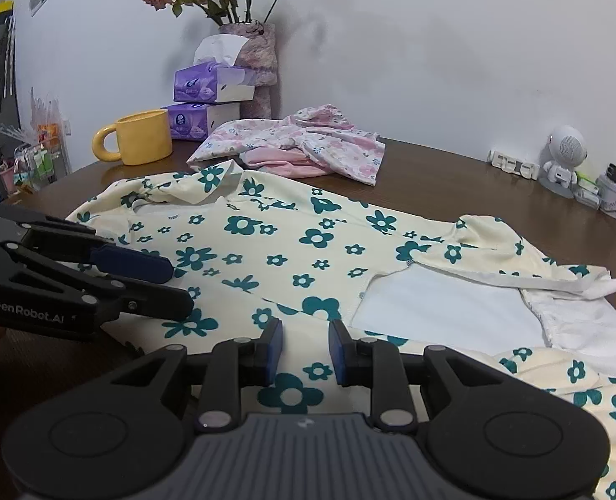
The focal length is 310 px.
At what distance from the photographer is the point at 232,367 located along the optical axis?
0.078 m

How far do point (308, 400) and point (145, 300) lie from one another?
0.096 metres

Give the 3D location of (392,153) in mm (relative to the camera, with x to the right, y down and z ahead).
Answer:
(149, -170, 514)

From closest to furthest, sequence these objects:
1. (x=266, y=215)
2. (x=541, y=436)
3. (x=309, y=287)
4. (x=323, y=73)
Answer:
(x=541, y=436), (x=309, y=287), (x=266, y=215), (x=323, y=73)

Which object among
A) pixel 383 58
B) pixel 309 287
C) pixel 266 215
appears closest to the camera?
pixel 309 287

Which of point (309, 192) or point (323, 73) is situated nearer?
point (309, 192)

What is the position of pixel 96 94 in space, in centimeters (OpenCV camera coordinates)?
(-89.5, -66.3, 97.5)

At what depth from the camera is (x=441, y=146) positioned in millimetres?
583

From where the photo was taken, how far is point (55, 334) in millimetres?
91

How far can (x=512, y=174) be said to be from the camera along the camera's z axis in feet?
1.613

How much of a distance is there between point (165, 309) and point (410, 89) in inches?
24.06

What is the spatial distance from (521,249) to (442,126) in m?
0.431

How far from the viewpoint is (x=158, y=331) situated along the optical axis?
153mm

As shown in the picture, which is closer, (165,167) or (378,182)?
(378,182)

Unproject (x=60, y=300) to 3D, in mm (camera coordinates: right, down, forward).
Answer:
(-96, 19, 92)

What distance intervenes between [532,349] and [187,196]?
323 mm

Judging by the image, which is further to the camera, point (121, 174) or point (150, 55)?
point (150, 55)

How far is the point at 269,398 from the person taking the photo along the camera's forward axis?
0.407ft

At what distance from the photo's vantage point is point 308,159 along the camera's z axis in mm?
389

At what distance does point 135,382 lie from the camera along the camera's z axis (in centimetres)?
6.9

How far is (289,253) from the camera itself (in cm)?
24.0

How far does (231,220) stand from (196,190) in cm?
6.3

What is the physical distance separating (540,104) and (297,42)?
0.541 meters
